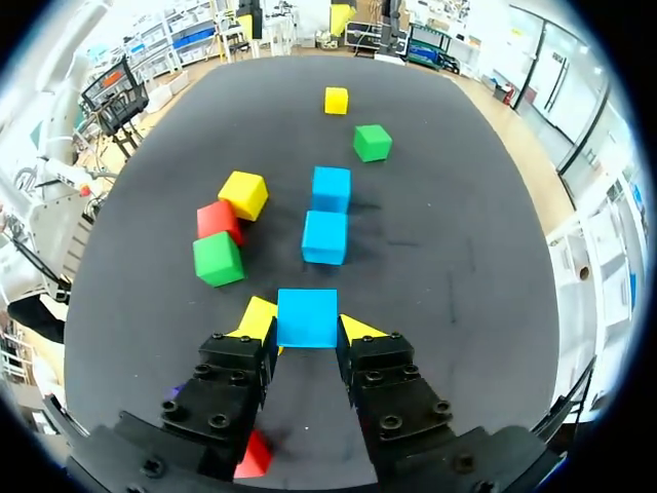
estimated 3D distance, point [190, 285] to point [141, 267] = 7.4 centimetres
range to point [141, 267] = 17.4 centimetres
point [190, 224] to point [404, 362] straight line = 21.4 centimetres
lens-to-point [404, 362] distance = 6.6 centimetres
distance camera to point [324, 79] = 33.2 centimetres
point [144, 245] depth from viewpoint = 18.5 centimetres
